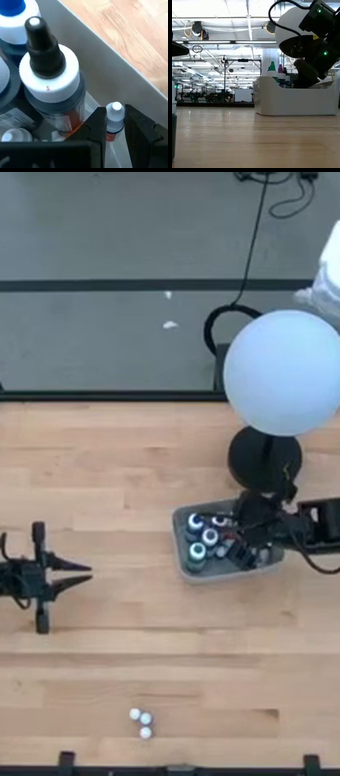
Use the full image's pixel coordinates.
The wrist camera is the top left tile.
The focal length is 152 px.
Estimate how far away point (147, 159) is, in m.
0.064
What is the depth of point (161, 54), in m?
0.217
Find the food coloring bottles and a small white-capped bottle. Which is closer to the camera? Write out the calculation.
Food coloring bottles: pixel (45, 70), depth: about 6.5 cm
Small white-capped bottle: pixel (114, 112), depth: about 9.8 cm
Depths: 6.5 < 9.8
Closer to the camera: food coloring bottles
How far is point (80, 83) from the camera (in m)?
0.082
